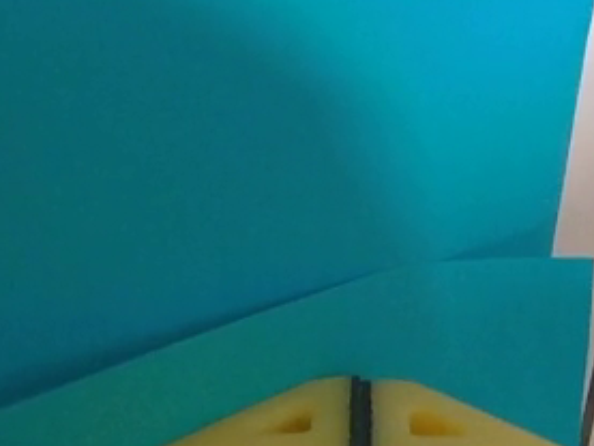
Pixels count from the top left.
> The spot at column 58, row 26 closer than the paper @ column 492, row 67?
yes
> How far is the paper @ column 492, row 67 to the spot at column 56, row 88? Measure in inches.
2.1 inches
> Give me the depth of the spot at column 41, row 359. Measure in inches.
2.9 inches
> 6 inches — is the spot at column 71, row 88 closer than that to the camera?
yes
